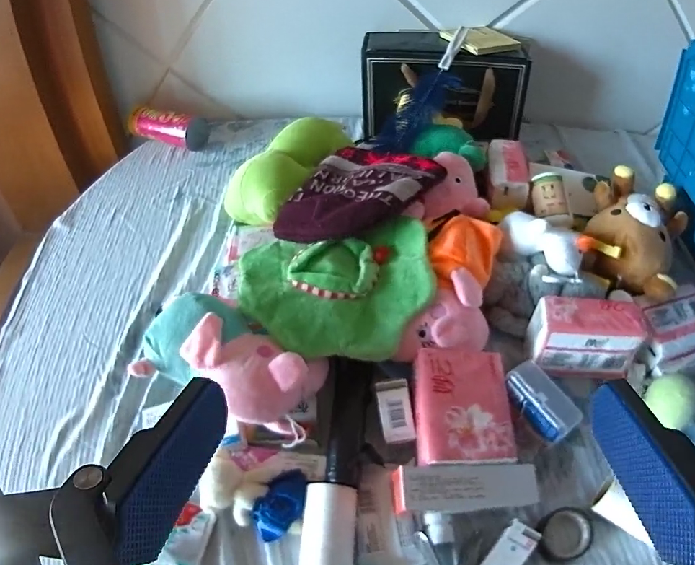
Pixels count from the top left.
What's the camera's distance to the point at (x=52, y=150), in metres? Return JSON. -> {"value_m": 0.804}
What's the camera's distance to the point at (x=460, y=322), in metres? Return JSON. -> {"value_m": 0.442}
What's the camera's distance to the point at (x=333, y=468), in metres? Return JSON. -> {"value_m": 0.383}
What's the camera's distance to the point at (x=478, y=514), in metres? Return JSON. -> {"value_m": 0.371}
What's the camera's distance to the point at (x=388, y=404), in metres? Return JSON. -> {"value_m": 0.423}
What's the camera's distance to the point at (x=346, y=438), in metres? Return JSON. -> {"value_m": 0.405}
